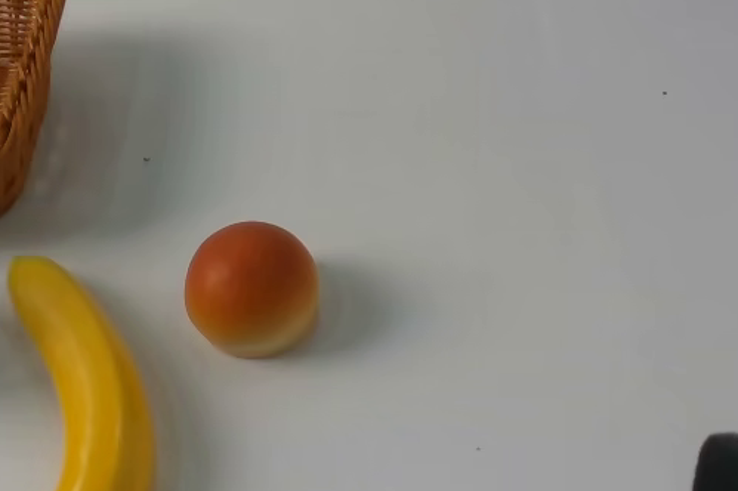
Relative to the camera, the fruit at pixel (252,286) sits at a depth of 16 inches.
